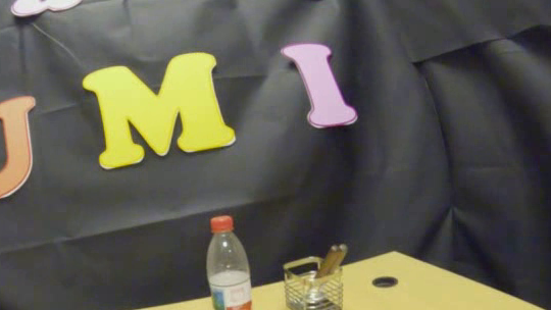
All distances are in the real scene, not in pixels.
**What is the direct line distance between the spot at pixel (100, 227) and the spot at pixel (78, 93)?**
Around 42.8 centimetres.

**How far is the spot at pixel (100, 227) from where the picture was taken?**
Around 71.3 centimetres.

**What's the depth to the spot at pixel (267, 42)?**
Around 97.7 centimetres.

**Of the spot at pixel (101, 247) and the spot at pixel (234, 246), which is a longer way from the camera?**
The spot at pixel (101, 247).

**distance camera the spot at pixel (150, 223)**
Around 76.2 centimetres.

